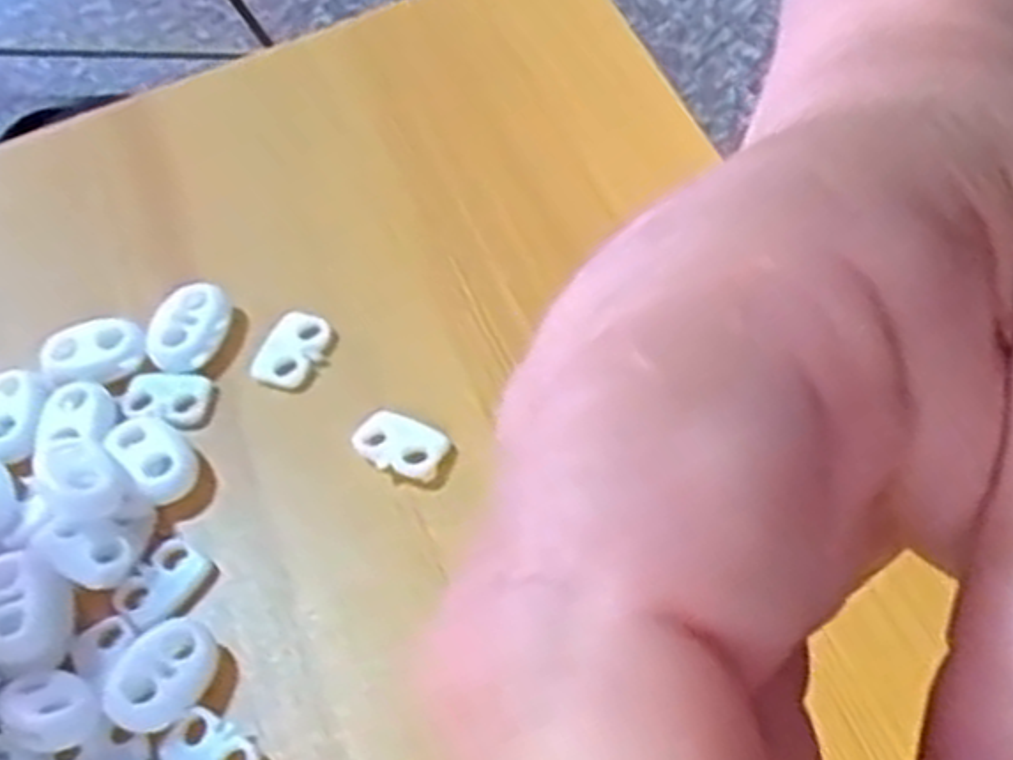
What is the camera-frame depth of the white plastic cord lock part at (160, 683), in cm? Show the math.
Opposite edges: (205, 628), (115, 724)
Physical size parallel to the image plane ≈ 2.3 cm
Apparent size = √((205 − 115)² + (724 − 628)²) = 132 px
Focal length ≈ 1300 px
Depth = focal length × physical size ÷ apparent size = 1300 × 2.3 ÷ 132 = 22.7 cm
